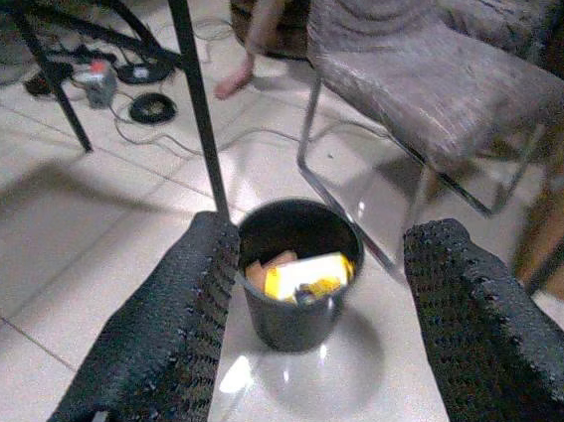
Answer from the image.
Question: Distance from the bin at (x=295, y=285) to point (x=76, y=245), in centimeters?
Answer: 62.7 cm

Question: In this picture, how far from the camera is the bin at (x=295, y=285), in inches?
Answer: 32.2 in

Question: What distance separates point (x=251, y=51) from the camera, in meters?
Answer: 1.474 m

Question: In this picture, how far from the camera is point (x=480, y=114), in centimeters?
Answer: 73.2 cm

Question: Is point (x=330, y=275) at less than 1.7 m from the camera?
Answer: yes

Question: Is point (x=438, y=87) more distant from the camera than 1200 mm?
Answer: no

